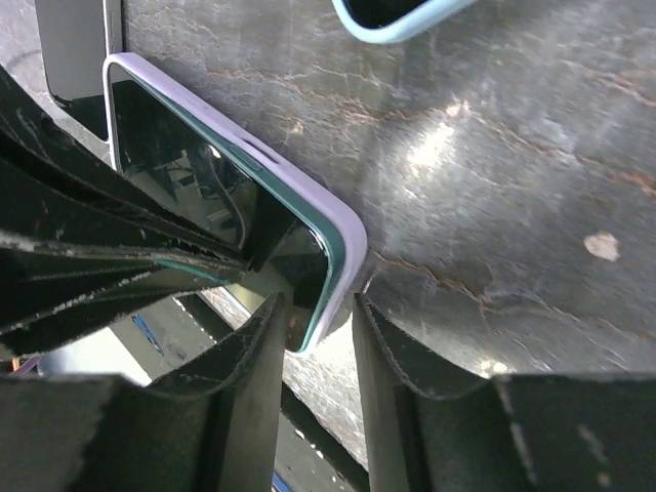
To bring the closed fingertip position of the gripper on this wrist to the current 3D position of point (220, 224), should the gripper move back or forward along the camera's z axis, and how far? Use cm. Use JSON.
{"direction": "forward", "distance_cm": 2.2}

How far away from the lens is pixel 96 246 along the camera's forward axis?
10.2 cm

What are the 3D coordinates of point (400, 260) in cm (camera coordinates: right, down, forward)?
(2.5, 0.5, 13.4)

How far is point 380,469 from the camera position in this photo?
8.2 cm

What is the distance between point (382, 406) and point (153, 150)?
160 mm

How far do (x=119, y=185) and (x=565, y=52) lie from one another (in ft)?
0.397

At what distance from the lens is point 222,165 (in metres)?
0.155

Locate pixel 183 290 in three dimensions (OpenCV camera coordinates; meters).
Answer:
(-0.054, 0.017, 0.153)

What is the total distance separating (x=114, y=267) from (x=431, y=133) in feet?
0.341

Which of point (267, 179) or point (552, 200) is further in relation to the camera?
point (267, 179)

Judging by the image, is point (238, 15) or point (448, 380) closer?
point (448, 380)

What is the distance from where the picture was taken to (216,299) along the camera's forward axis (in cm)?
22.1

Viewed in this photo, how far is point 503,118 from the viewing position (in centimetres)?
9.9

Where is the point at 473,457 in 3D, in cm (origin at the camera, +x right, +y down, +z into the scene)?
(1.5, 2.2, 4.1)

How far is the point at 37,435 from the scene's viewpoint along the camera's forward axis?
0.106ft

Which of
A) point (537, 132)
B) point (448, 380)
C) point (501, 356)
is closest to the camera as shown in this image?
point (448, 380)

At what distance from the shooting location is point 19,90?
3.86 inches

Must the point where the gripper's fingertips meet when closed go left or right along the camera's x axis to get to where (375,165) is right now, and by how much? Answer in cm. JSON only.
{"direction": "right", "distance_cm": 1.8}

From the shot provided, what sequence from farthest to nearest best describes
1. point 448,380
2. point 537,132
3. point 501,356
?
1. point 501,356
2. point 537,132
3. point 448,380

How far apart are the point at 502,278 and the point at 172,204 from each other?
150mm

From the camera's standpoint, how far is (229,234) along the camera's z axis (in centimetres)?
16.9

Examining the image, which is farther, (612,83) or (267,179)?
(267,179)

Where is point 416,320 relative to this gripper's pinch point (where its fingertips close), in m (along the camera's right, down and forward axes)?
(0.033, 0.005, -0.010)

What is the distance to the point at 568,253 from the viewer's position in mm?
101

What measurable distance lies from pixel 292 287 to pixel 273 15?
0.307ft

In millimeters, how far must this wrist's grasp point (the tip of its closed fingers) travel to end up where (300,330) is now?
17

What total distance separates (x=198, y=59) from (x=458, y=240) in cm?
12.5
